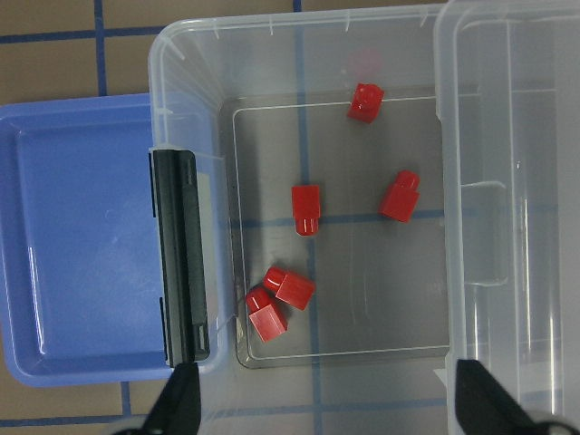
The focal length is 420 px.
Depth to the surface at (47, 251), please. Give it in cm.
51.3 centimeters
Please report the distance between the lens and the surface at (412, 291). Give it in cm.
51.6 centimeters
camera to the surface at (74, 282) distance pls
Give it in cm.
51.6 centimeters
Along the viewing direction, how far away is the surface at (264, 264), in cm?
51.4 centimeters
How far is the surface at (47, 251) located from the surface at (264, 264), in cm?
26.6 centimeters
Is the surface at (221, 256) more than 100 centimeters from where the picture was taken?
No
